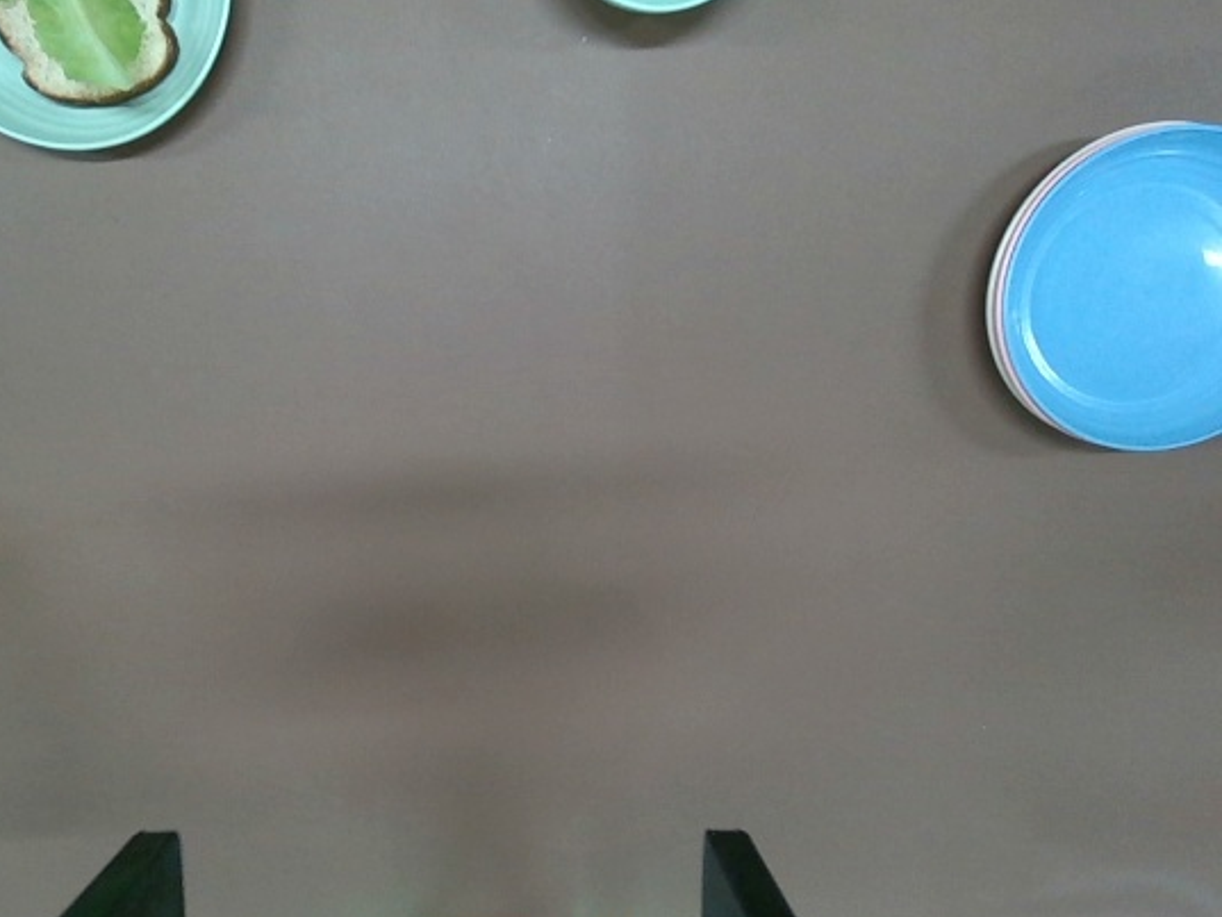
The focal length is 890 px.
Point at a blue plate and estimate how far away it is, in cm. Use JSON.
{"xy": [1113, 285], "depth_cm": 56.9}
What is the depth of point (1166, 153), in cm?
54.3
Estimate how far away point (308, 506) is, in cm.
60.3
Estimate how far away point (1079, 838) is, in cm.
69.3
